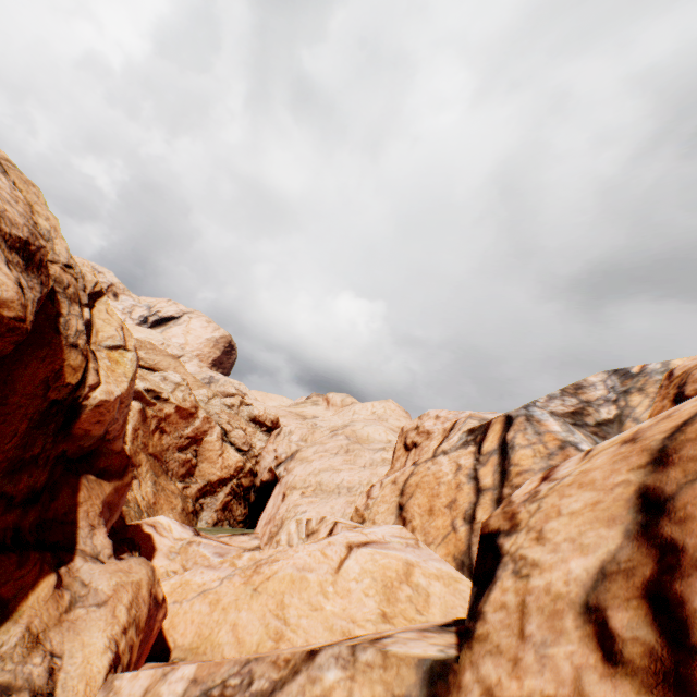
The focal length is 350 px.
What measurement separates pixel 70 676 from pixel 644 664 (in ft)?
28.7

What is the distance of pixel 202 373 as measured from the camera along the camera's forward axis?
75062 mm

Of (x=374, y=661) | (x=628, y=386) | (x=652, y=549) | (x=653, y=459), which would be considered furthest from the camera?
(x=628, y=386)

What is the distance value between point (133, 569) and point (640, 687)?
1026cm

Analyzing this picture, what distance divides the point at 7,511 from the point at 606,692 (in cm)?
1044

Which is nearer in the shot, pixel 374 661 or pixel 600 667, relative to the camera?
pixel 600 667

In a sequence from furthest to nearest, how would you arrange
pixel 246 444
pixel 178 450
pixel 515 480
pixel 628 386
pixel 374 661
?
pixel 246 444
pixel 178 450
pixel 628 386
pixel 515 480
pixel 374 661

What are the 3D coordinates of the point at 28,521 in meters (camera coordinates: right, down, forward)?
(-7.32, 3.95, 7.98)

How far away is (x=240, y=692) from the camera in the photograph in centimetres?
525

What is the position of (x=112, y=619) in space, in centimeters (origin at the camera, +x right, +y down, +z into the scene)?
(-515, 591, 761)

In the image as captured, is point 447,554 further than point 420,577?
Yes

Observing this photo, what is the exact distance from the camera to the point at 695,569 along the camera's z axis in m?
3.06

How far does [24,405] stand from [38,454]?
57.6 inches

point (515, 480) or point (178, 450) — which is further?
point (178, 450)

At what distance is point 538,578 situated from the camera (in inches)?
174

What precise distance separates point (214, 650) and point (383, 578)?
5096 mm

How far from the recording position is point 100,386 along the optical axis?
32.8 ft

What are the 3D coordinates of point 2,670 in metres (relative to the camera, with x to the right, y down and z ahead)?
(-5.53, 5.14, 5.57)

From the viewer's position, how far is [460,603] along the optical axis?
9.70 m

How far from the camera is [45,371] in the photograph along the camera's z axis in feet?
26.9

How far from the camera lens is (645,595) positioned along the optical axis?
10.7ft

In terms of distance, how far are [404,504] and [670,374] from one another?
10500 mm

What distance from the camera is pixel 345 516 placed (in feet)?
59.0
